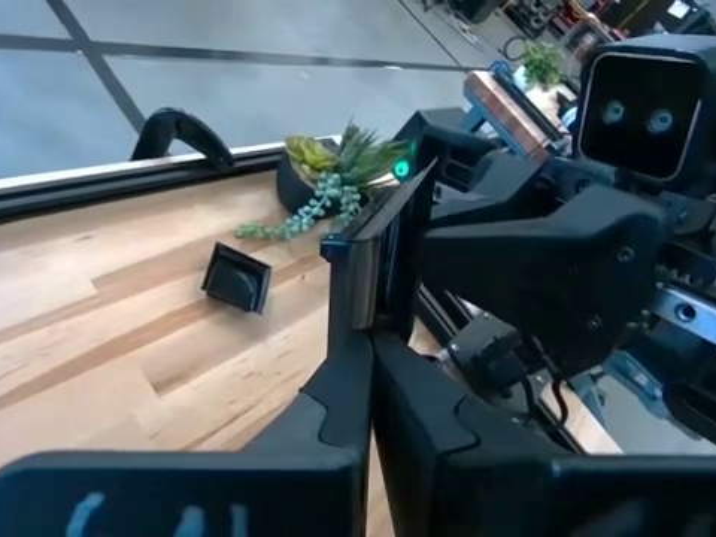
Input: Estimate the distance from the camera to the spot at pixel column 601, row 129.
Output: 0.193 meters.
Input: what is distance of the spot at pixel column 397, row 54 to the camera
Output: 3.946 meters.
Input: what depth is the spot at pixel column 515, row 112 at
Output: 1.543 meters.
